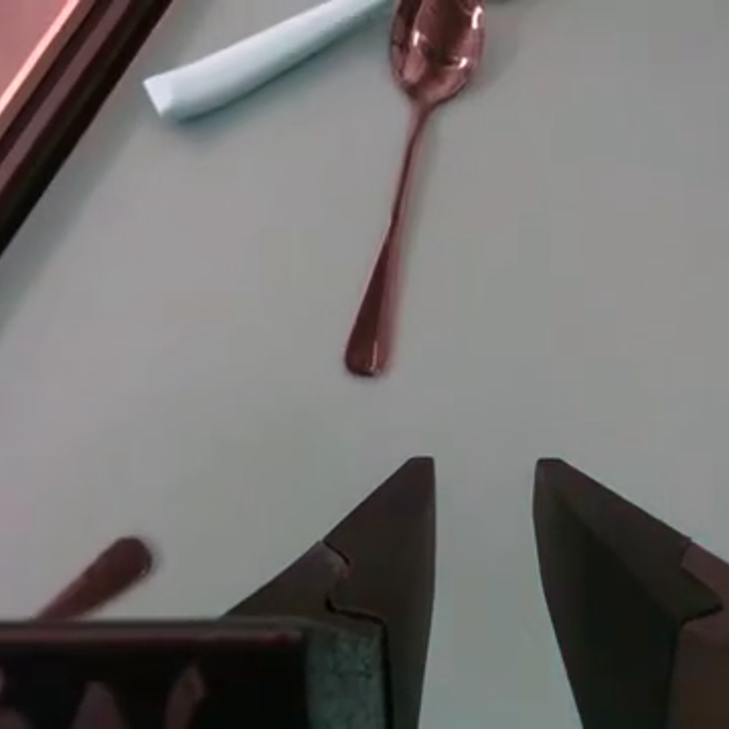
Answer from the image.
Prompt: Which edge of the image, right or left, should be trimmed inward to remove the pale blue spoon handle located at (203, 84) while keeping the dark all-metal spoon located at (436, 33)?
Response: left

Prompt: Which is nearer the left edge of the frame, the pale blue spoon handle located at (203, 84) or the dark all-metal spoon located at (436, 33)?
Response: the pale blue spoon handle

